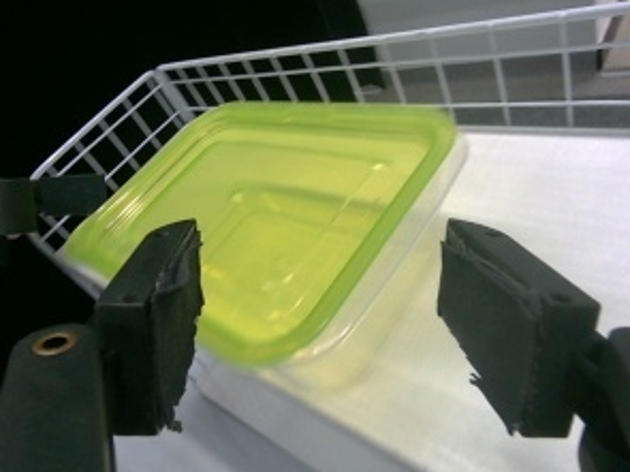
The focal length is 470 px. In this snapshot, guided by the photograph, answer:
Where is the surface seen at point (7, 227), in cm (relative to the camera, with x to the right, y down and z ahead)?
(-12.6, -0.3, 18.1)

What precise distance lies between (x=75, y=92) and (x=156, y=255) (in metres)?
1.19

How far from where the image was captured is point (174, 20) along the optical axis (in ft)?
3.84

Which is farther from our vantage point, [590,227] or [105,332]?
[590,227]

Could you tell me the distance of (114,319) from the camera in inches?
2.72

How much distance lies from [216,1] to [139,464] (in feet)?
3.85

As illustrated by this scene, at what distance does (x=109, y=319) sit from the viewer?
0.07 m

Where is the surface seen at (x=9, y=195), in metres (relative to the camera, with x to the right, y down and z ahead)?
(-0.125, -0.017, 0.180)

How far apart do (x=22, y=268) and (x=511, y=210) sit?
105.1cm

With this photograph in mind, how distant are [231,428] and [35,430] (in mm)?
385

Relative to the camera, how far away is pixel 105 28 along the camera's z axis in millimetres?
1075

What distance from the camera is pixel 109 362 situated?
0.225 ft

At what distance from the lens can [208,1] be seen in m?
1.21

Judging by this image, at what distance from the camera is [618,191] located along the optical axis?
36.1 cm

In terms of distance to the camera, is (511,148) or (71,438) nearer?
(71,438)

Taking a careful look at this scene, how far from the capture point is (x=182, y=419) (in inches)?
17.04

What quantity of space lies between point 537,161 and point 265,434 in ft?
1.07

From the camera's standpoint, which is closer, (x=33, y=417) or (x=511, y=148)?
(x=33, y=417)

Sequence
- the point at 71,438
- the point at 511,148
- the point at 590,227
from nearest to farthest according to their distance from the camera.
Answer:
the point at 71,438
the point at 590,227
the point at 511,148

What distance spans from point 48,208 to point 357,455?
0.27 metres

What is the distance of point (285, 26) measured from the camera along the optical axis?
1373 millimetres

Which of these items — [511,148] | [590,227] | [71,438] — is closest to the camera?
[71,438]

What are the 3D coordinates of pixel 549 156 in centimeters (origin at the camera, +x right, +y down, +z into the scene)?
(19.9, -6.7, 40.7)
